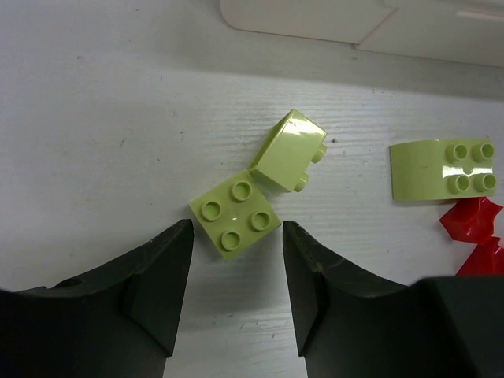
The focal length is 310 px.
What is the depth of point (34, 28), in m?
0.144
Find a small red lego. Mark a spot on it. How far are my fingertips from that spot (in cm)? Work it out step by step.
Where the fingertips would meet: pixel (241, 227), depth: about 14.9 cm
Small red lego: pixel (468, 222), depth: about 16.4 cm
Forward = object depth - fingertip depth = 16.4 - 14.9 = 1.5 cm
Right of the fingertips: about 12.1 cm
Down from the fingertips: about -0.1 cm
Distance = sqrt(forward^2 + right^2 + down^2) = sqrt(1.5^2 + 12.1^2 + (-0.1)^2) = 12.2 cm
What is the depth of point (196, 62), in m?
0.157
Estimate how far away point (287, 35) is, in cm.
16.1
